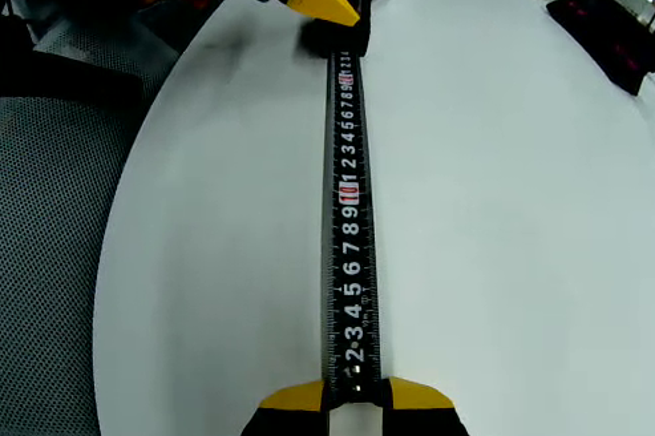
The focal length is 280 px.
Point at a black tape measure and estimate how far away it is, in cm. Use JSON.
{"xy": [351, 322], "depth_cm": 11.6}
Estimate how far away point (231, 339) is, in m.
0.13
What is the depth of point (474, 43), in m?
0.21
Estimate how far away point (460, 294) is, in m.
0.14
